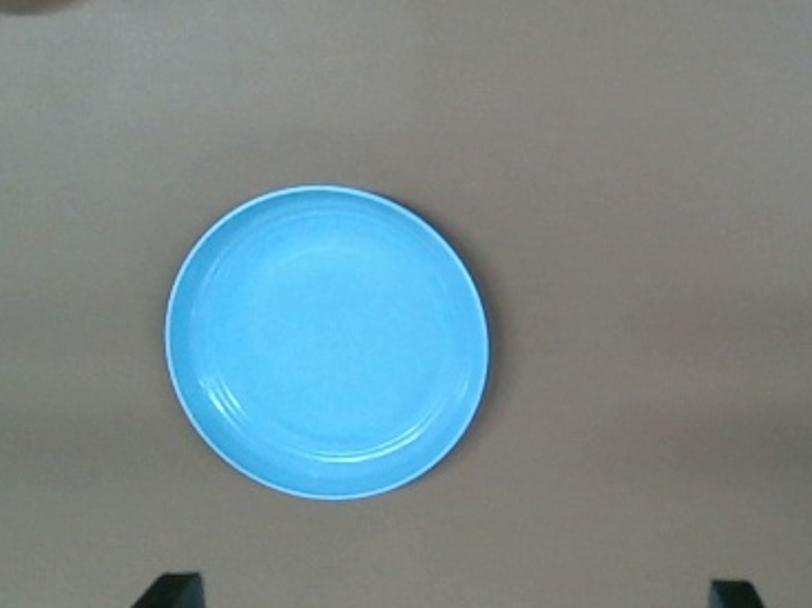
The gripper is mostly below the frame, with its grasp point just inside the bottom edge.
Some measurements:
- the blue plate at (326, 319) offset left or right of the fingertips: left: 11 centimeters
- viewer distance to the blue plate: 54 centimeters
